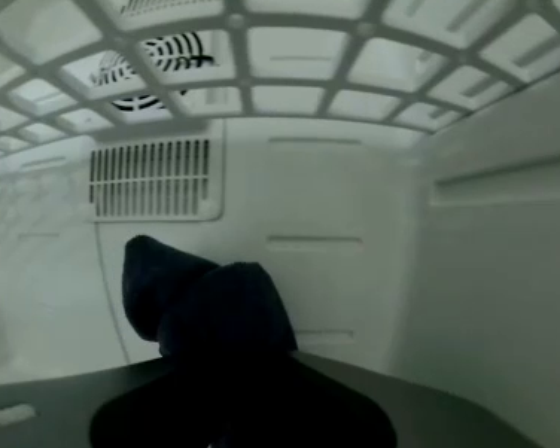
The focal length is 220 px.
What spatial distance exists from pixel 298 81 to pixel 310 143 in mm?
57

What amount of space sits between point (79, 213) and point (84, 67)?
0.115 m

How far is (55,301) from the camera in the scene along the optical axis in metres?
0.116

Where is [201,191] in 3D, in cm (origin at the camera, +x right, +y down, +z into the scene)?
(-4.7, -2.0, 13.0)

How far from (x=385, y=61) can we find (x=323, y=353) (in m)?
0.198

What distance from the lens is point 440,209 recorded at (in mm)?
111

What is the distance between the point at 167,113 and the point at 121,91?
0.105 feet

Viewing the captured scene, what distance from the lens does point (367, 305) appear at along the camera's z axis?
136 mm

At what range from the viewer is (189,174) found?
129 mm

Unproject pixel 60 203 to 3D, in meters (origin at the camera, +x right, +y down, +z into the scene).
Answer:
(-0.160, -0.018, 0.120)

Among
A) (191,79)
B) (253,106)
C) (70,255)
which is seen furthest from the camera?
(70,255)

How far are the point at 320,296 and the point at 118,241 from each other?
0.446ft

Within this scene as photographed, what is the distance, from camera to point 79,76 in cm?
11.4

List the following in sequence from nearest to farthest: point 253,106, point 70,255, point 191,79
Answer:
point 191,79 < point 253,106 < point 70,255

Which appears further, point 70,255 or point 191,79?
point 70,255

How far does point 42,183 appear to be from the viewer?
11.8cm

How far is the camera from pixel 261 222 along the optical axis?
5.21 inches

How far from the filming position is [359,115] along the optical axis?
0.108m

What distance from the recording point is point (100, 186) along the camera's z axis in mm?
124

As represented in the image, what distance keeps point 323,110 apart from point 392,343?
0.487ft

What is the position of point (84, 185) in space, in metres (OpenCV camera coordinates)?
(-0.136, -0.030, 0.123)

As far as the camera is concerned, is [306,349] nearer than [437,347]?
No
